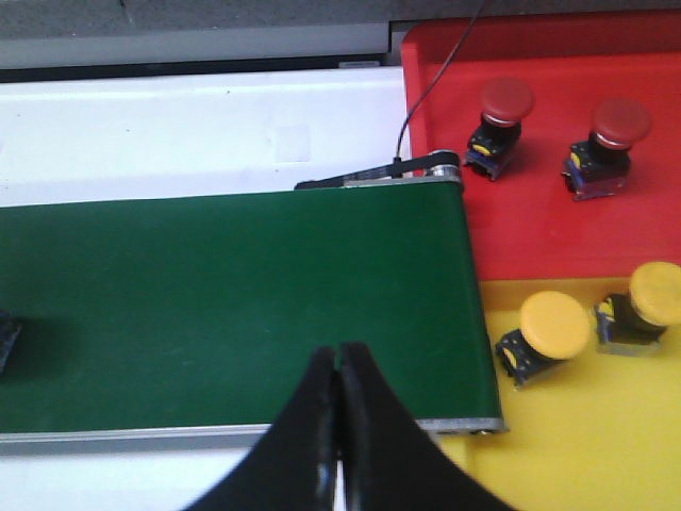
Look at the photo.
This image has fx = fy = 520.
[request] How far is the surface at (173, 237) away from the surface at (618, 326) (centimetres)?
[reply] 28.3
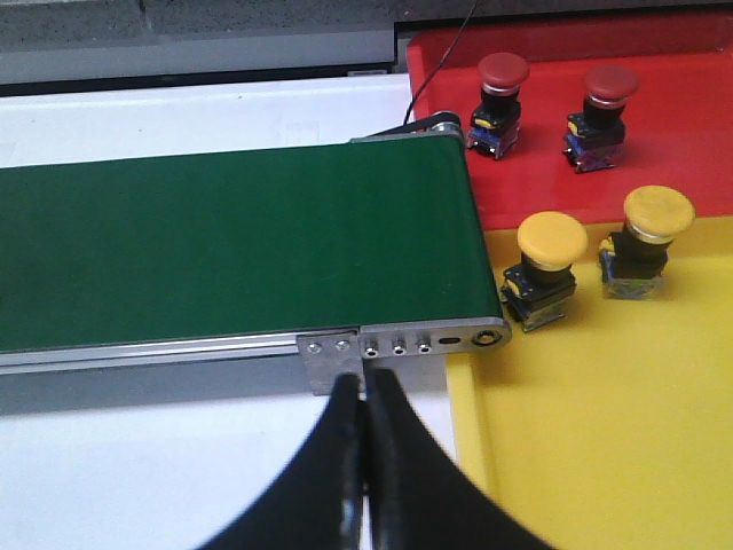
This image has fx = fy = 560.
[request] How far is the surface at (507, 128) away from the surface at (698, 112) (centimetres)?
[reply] 18.0
